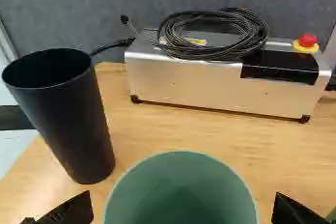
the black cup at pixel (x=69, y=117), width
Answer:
3.1 inches wide.
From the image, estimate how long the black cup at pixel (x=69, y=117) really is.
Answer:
Probably 6.9 inches.
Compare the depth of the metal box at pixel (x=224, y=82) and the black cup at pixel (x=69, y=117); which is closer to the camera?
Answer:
That would be the black cup.
